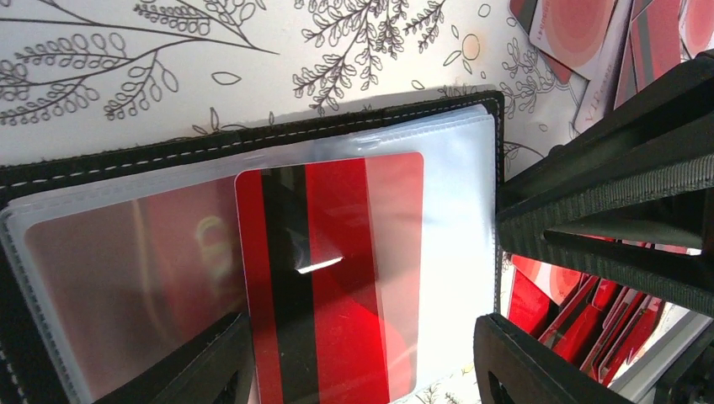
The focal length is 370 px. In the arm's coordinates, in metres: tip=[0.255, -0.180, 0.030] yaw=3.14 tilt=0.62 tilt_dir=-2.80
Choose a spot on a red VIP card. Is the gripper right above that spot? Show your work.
Red VIP card: pixel (331, 214)
Spot straight below the gripper: (340, 311)
Offset right in the image ~ -0.001 m
Offset up in the image ~ 0.030 m
Image right, in the arm's axes = (cos(yaw), sin(yaw)) = (cos(3.14), sin(3.14)) = (-1.000, 0.002)
Image up, in the arm's axes = (-sin(yaw), cos(yaw)) = (-0.002, -1.000)
Move = offset right * image right + offset up * image up = -0.001 * (-1.000, 0.002) + 0.030 * (-0.002, -1.000) = (0.001, -0.030) m
New position = tip + move = (0.255, -0.180) + (0.001, -0.030) = (0.256, -0.210) m
Distance to move = sqrt(0.001**2 + (-0.030)**2) = 0.030 m
Lined up (within 0.02 m)? 0.030 >= 0.02, so no
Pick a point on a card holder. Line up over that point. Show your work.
Card holder: pixel (105, 210)
Spot straight below the gripper: (340, 311)
Offset right in the image ~ -0.051 m
Offset up in the image ~ 0.037 m
Image right, in the arm's axes = (cos(yaw), sin(yaw)) = (cos(3.14), sin(3.14)) = (-1.000, 0.002)
Image up, in the arm's axes = (-sin(yaw), cos(yaw)) = (-0.002, -1.000)
Move = offset right * image right + offset up * image up = -0.051 * (-1.000, 0.002) + 0.037 * (-0.002, -1.000) = (0.051, -0.037) m
New position = tip + move = (0.255, -0.180) + (0.051, -0.037) = (0.306, -0.217) m
Distance to move = sqrt(0.051**2 + (-0.037)**2) = 0.063 m
Lined up already (within 0.02 m)? 0.063 >= 0.02, so no
